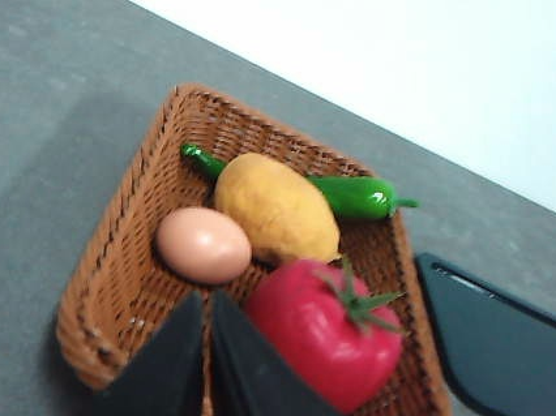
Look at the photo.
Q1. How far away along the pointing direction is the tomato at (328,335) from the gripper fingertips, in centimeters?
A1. 13 centimeters.

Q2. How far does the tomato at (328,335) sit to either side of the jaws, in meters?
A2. Right by 0.06 meters.

